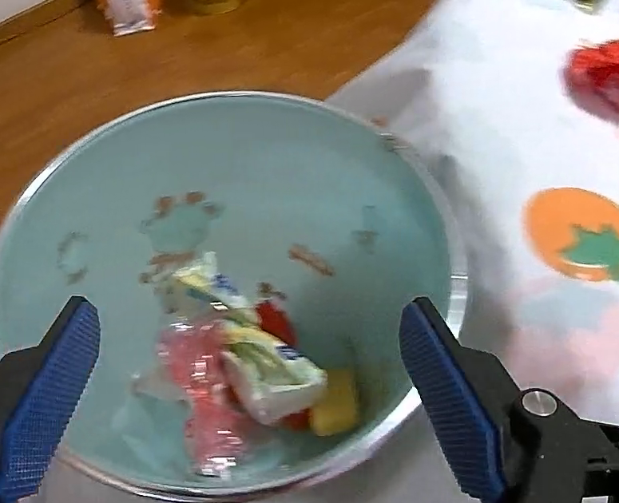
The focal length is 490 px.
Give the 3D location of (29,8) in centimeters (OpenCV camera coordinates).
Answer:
(-103.0, -88.3, 145.2)

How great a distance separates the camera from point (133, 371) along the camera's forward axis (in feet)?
1.169

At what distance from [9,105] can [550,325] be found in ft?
4.960

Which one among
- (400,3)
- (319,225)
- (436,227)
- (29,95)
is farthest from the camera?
(400,3)

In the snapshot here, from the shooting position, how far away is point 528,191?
0.213 metres

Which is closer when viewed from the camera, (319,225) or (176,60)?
(319,225)

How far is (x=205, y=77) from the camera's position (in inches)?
50.22

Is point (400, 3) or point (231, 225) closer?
point (231, 225)

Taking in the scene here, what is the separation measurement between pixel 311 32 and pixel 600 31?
1.218 m

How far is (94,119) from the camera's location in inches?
46.64

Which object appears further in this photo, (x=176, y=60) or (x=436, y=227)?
(x=176, y=60)

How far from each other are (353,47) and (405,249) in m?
1.240

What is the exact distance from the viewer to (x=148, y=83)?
126.3 centimetres

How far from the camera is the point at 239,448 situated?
0.312 meters

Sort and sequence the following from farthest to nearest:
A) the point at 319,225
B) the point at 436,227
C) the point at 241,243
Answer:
the point at 241,243
the point at 319,225
the point at 436,227

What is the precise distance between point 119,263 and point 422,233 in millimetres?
198

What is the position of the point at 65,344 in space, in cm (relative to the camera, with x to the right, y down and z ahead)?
(-4.8, 2.0, 9.0)

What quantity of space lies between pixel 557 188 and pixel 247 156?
7.31 inches

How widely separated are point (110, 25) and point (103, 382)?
153.1 cm

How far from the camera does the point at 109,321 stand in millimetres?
313

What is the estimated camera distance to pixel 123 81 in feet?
4.186

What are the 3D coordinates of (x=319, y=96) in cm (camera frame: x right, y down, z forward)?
(2.9, -39.8, 123.2)

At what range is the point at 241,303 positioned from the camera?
35.0 centimetres
